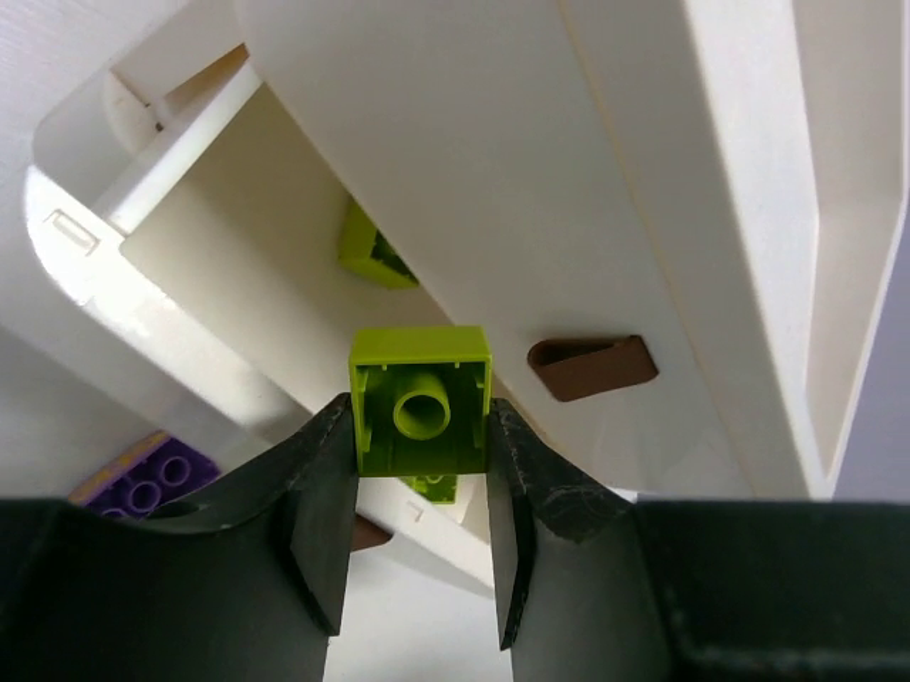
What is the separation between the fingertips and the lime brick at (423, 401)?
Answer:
0.3 in.
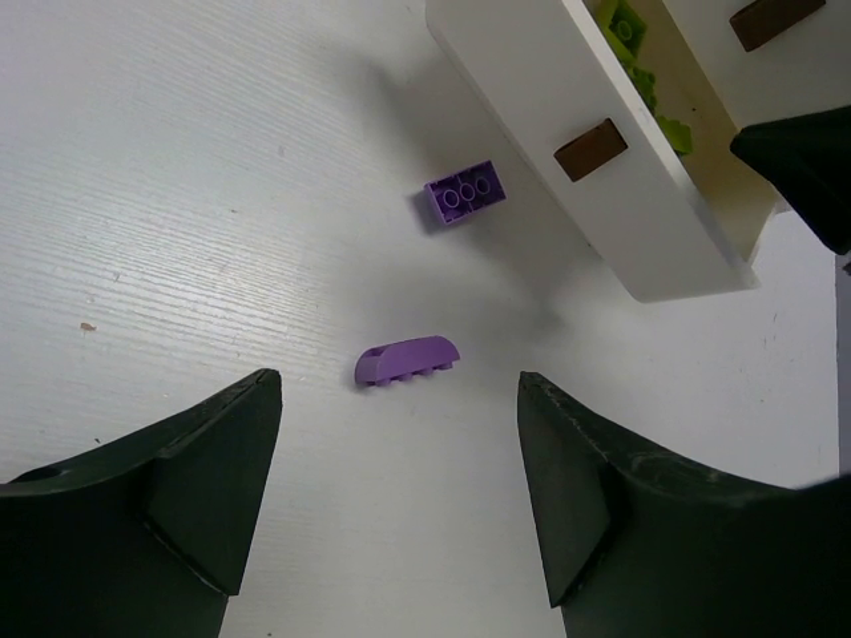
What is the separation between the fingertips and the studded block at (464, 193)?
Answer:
10.3 in.
